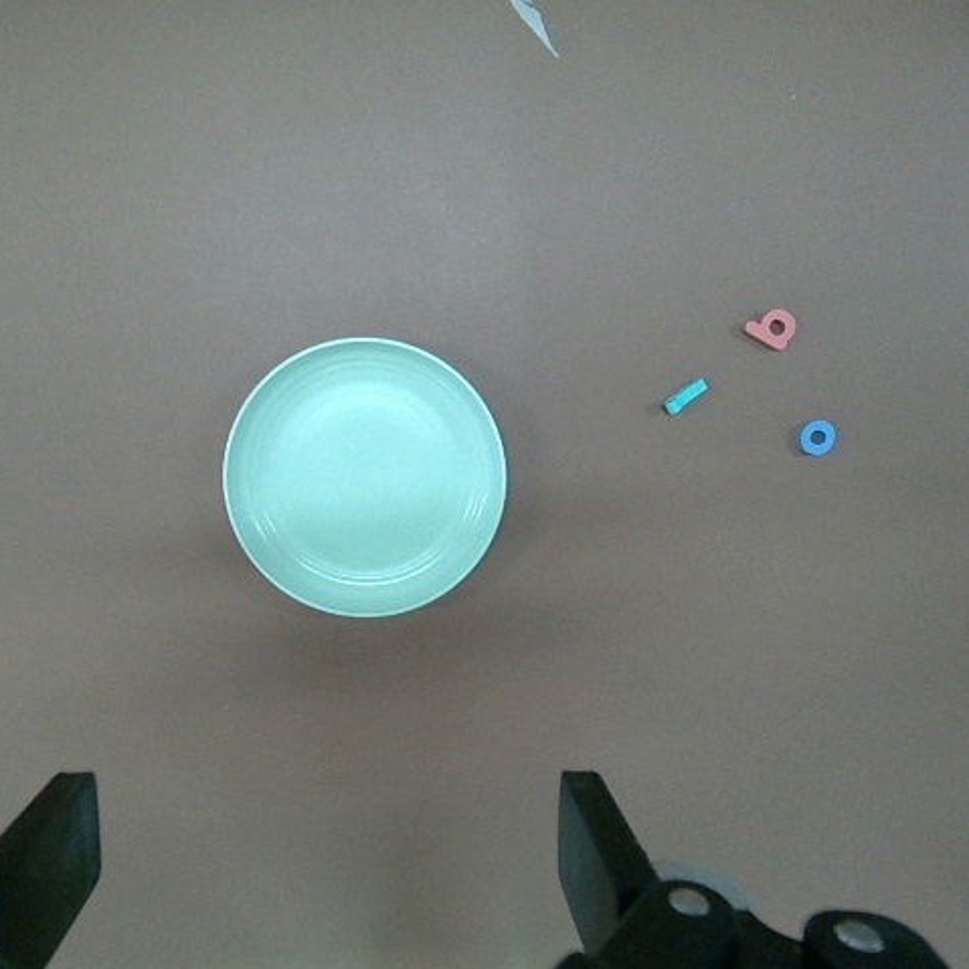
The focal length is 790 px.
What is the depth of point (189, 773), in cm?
61.2
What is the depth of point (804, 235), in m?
0.537
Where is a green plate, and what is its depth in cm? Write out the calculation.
Location: (363, 474)
Opposite edges: (223, 477), (504, 477)
Apparent size = 504 - 223 = 281 px
Actual size ≈ 19.6 cm
Distance = focal length · actual size / apparent size = 790 · 19.6 / 281 = 55.1 cm
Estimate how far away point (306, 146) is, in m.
0.530
